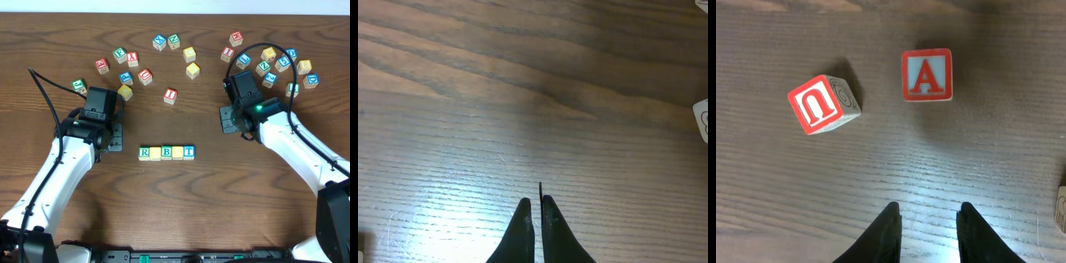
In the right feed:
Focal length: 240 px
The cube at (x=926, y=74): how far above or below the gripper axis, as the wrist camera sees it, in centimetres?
up by 4.0
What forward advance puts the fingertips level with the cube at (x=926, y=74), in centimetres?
7.1
